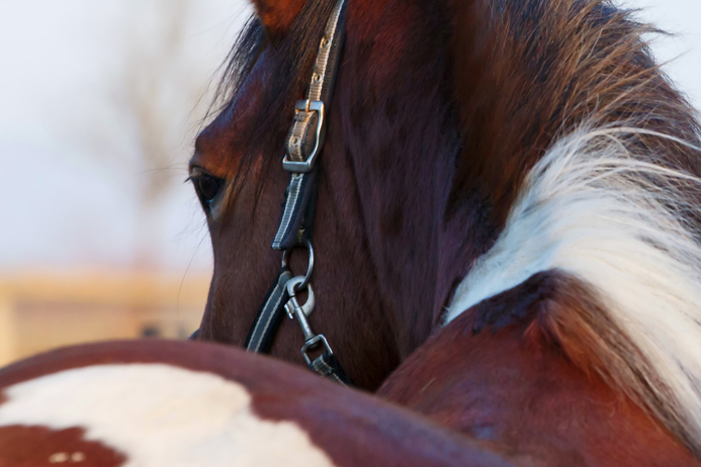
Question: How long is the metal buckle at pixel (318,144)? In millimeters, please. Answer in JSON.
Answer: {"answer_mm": 53}

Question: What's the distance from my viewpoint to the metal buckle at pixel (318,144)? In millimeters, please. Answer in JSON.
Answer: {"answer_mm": 781}

